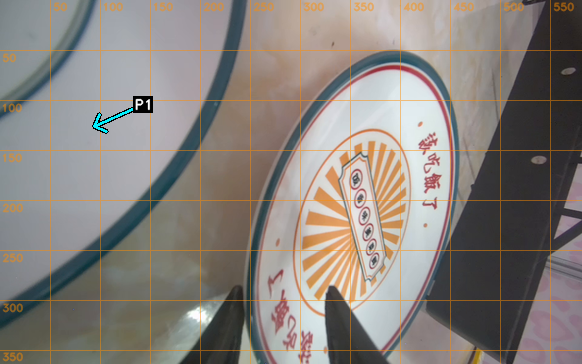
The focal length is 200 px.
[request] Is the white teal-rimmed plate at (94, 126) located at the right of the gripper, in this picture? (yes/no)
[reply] no
